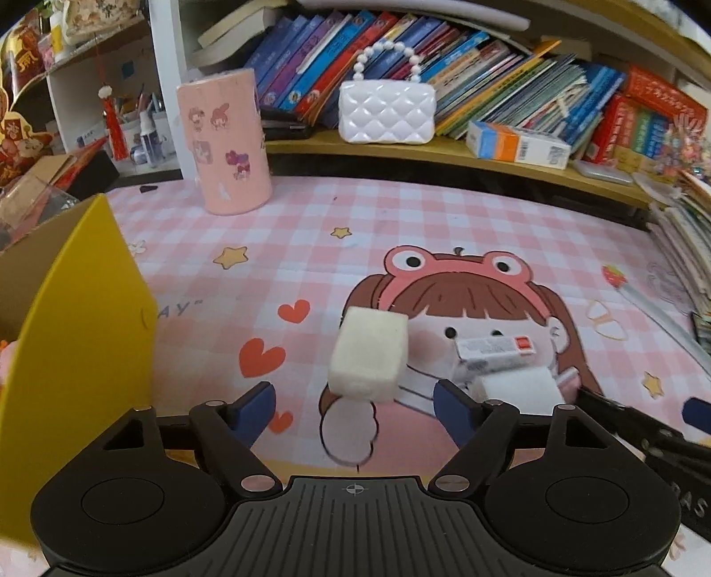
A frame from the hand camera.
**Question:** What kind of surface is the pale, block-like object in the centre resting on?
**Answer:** A pink checkered mat with cartoon prints

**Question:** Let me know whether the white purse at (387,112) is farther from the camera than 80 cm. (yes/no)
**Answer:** no

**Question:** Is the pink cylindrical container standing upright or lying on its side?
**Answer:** The pink cylindrical container is standing upright.

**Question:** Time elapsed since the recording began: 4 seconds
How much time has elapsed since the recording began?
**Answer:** The elapsed time since the recording began is 4 seconds.

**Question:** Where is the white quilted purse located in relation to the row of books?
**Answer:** The white quilted purse is on the shelf in front of the row of books.

